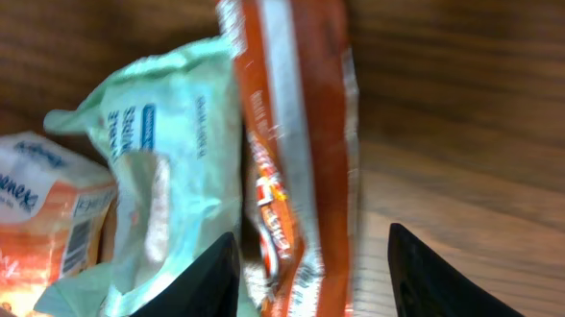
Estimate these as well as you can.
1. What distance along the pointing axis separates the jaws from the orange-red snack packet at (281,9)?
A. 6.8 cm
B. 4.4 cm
B
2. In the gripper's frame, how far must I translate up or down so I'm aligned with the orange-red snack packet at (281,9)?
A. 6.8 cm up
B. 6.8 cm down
A
